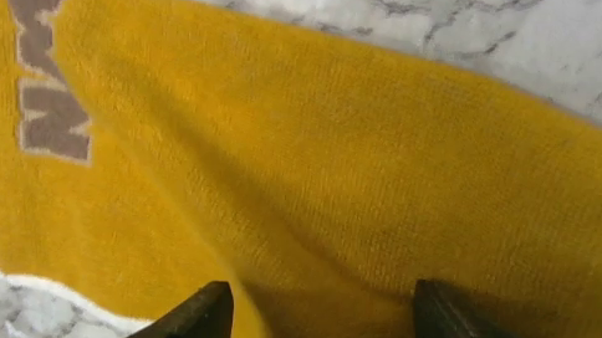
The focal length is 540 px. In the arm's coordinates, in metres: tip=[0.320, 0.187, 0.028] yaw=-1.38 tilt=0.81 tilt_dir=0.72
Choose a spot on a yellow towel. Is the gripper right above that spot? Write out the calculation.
Yellow towel: pixel (134, 142)
Where the gripper would land: (332, 285)
Gap right in the image: about -0.072 m
Gap up in the image: about 0.038 m
Image right, in the arm's axes = (cos(yaw), sin(yaw)) = (cos(-1.38), sin(-1.38)) = (0.190, -0.982)
Image up, in the arm's axes = (-sin(yaw), cos(yaw)) = (0.982, 0.190)
Move = gap right * image right + gap up * image up = -0.072 * (0.190, -0.982) + 0.038 * (0.982, 0.190) = (0.024, 0.078) m
Goal = tip + move = (0.320, 0.187) + (0.024, 0.078) = (0.344, 0.265) m
Length of the move = sqrt(0.024^2 + 0.078^2) = 0.082 m
Lined up (within 0.02 m)? 0.082 >= 0.02, so no
